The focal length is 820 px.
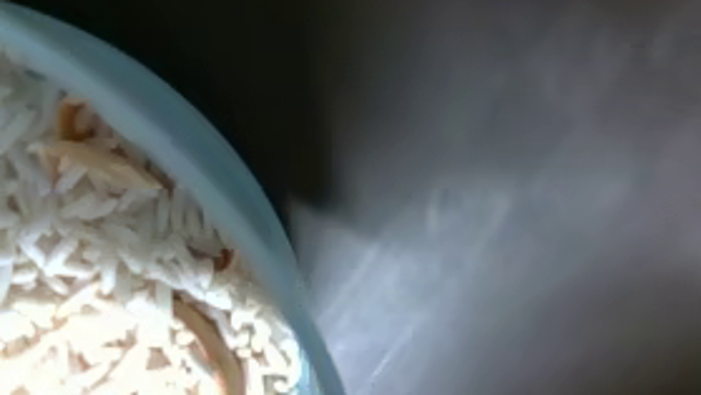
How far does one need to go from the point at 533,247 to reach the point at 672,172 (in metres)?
0.02

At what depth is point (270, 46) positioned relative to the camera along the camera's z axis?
0.11 metres

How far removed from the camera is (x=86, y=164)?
0.355ft

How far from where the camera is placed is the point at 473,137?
11.3 centimetres

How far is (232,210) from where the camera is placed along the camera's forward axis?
4.24 inches

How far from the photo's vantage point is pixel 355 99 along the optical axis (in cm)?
10.9

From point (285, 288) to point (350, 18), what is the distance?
0.04m

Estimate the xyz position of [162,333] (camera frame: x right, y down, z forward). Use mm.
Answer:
(-27, 19, 116)

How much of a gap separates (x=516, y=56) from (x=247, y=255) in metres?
0.04

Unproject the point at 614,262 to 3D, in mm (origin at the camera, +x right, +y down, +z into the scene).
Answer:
(39, 9, 122)

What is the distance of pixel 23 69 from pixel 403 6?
0.164 ft

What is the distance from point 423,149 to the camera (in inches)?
4.44

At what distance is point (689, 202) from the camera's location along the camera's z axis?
0.12m

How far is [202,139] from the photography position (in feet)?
0.35

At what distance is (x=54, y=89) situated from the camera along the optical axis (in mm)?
105

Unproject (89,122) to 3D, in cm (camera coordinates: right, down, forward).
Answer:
(-3.4, -1.0, 10.6)

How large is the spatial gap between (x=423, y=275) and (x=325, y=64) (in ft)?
0.11

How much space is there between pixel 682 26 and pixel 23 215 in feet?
0.30
